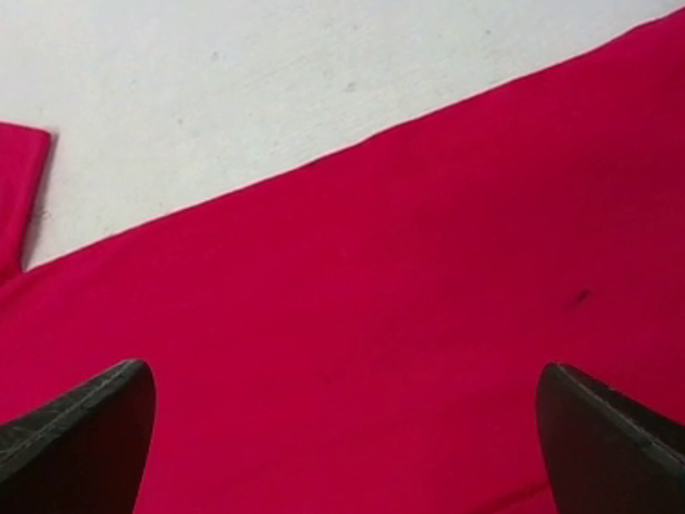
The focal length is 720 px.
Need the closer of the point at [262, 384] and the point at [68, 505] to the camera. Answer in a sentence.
In this photo, of the point at [262, 384] and the point at [68, 505], the one closer to the camera is the point at [68, 505].

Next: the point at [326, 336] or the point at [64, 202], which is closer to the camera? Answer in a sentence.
Between the point at [326, 336] and the point at [64, 202], the lens is nearest to the point at [326, 336].

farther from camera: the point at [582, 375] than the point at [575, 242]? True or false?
false

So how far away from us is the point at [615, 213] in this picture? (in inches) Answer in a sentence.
Looking through the camera, the point at [615, 213] is about 10.8in away.

